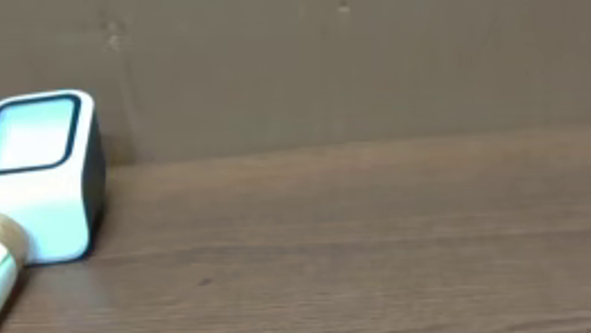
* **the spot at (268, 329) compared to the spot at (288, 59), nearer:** the spot at (268, 329)
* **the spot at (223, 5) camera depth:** 23.5 inches
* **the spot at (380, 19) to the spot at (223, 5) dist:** 5.0 inches
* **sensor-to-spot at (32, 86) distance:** 24.8 inches
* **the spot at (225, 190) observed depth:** 22.9 inches
